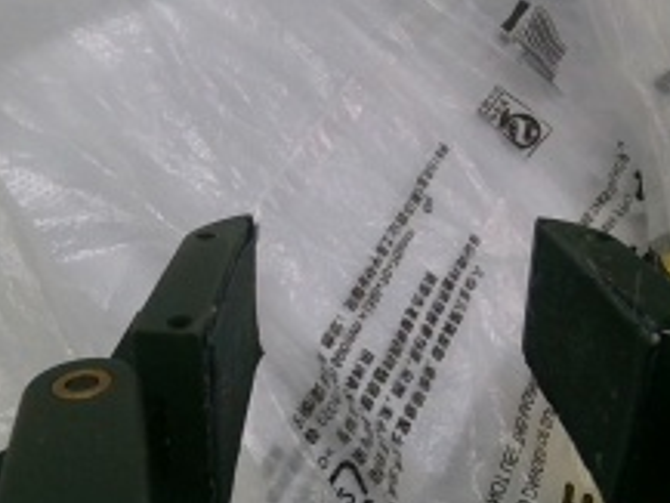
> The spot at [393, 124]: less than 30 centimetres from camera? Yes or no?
Yes
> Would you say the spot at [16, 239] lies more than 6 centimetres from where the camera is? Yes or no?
Yes
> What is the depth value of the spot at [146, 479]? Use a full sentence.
From where the picture was taken, the spot at [146, 479] is about 5.7 centimetres away.
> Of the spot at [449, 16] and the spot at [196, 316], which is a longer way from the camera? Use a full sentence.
Of the spot at [449, 16] and the spot at [196, 316], the more distant from the viewpoint is the spot at [449, 16].
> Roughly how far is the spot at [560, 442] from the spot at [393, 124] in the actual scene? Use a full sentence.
A straight line from the spot at [560, 442] to the spot at [393, 124] would be 9.4 centimetres long.
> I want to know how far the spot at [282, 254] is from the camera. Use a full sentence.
The distance from the camera to the spot at [282, 254] comes out to 15.6 centimetres.
